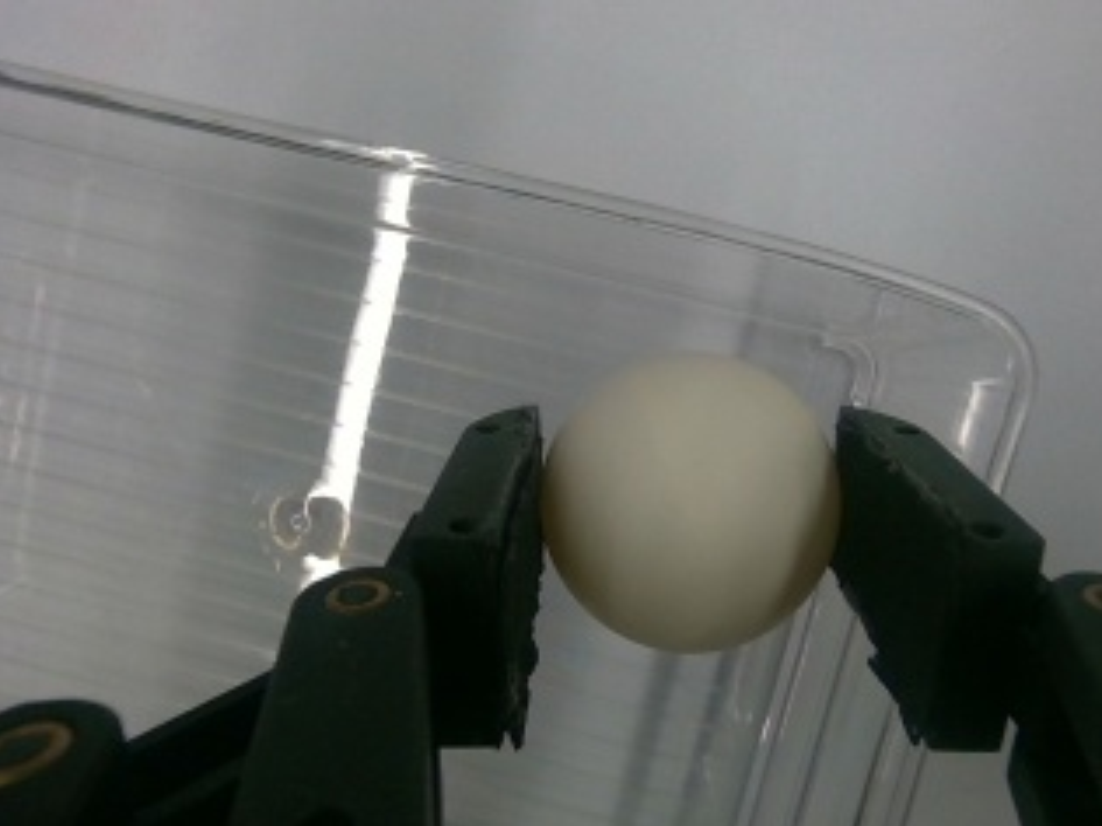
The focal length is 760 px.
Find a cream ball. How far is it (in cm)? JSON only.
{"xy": [690, 502], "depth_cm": 8.8}
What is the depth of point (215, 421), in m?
0.195
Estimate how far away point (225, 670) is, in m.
0.204
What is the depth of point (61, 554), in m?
0.203
